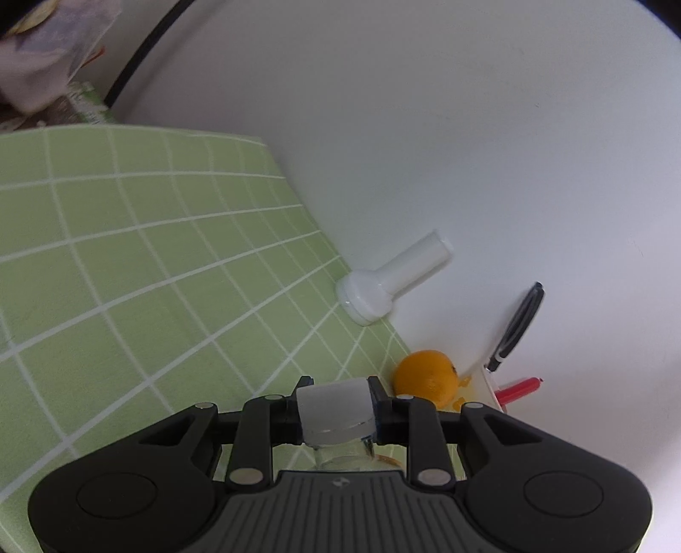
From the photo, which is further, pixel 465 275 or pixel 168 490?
pixel 465 275

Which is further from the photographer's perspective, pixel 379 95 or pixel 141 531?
pixel 379 95

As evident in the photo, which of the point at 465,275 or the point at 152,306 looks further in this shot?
the point at 465,275

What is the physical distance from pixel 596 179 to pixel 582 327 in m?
0.189

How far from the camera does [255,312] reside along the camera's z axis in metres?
0.208

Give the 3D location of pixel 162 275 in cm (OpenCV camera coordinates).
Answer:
(-9.8, -1.8, 15.7)

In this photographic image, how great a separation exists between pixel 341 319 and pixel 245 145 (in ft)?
0.655

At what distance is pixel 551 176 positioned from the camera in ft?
0.945

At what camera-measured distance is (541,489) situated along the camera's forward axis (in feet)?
0.161

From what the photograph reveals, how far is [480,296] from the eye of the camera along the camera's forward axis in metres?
0.361

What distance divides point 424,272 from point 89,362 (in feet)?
1.011

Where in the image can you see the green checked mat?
(127,277)

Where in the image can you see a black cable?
(141, 55)

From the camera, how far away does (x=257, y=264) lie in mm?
239

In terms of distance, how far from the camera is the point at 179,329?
0.150 meters

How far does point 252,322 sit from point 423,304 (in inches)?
9.60

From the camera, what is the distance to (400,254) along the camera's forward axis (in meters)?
0.338

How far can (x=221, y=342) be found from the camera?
171 millimetres

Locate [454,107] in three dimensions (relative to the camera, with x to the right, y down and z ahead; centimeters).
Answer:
(13.1, -22.9, 29.7)
